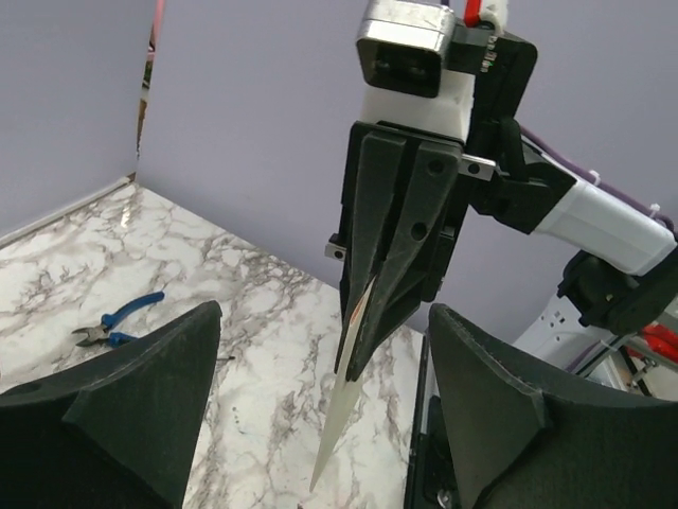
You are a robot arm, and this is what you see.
Query: Is the point at (468, 22) nearer to the camera than the point at (218, 453), or the other way round?
Result: point at (468, 22)
Query: What depth does the camera see the point at (420, 36) at, in inches? Round it. Leave out the unit.
Result: 7
Query: between the point at (523, 270) and the point at (390, 117) which is further from camera
Result: point at (523, 270)
